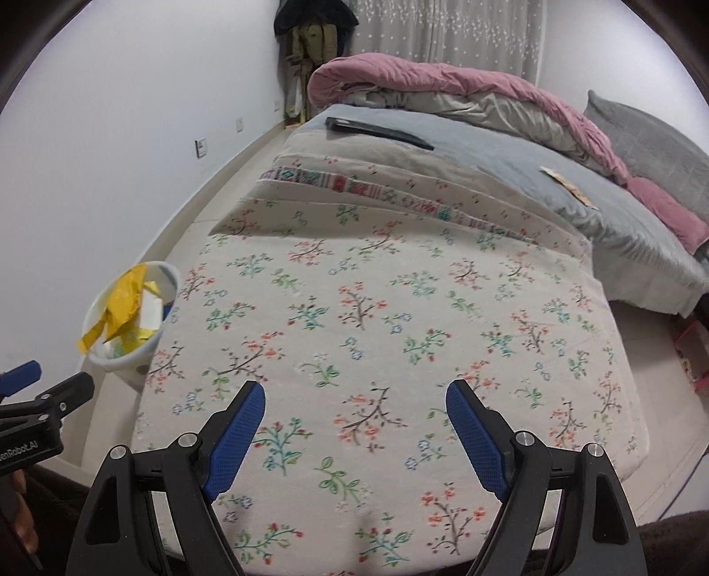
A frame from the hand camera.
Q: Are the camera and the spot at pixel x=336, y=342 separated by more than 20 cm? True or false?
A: True
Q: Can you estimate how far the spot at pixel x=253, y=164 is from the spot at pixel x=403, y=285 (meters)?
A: Close to 1.566 m.
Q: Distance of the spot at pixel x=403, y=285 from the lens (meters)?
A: Looks like 0.299 m.
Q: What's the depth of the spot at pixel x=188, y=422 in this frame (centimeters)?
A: 18.7 cm, roughly.
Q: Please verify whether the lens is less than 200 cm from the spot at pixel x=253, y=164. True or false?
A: True
